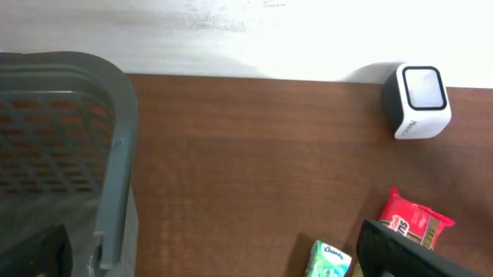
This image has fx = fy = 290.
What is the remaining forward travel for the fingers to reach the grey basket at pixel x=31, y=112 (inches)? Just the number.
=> 7.4
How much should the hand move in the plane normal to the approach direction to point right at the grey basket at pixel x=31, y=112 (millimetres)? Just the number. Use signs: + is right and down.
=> [-177, 31]
